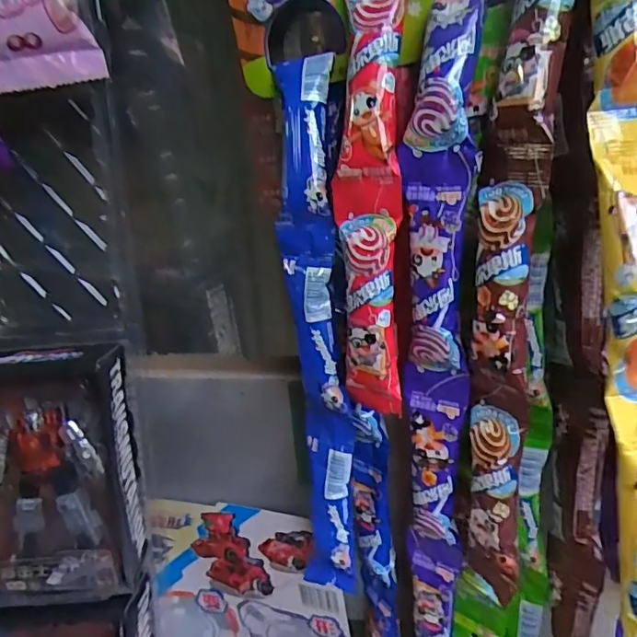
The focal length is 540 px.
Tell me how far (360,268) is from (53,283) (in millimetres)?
212

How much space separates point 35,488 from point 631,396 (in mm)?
340

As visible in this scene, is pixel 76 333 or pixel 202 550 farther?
pixel 202 550

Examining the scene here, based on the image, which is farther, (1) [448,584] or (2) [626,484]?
(1) [448,584]

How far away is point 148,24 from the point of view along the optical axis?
0.38m

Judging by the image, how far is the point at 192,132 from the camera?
0.45 metres

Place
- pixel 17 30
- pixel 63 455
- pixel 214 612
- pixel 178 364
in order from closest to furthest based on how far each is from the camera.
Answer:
1. pixel 17 30
2. pixel 63 455
3. pixel 178 364
4. pixel 214 612

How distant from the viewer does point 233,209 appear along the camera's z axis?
509mm

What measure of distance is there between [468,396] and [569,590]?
16.2 centimetres

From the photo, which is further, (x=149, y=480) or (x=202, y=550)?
(x=202, y=550)

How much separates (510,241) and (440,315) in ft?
0.18

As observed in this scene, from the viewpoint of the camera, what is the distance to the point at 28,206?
1.151 feet

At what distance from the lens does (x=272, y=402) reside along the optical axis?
403 mm

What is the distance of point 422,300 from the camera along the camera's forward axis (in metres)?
0.29

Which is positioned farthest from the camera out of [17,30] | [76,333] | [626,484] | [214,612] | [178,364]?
[214,612]

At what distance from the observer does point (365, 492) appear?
39.7 cm

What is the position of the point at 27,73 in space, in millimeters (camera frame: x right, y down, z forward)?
(-159, -134, 297)

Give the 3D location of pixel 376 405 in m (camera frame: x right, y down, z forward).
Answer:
(0.035, 0.053, 0.329)

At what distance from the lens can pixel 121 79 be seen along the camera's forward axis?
37.1cm

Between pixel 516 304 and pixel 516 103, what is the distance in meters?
0.09

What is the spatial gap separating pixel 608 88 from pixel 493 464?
0.19 m

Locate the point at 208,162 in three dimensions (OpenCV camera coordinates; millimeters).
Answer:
(-95, -135, 471)

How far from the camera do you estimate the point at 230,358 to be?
1.727ft
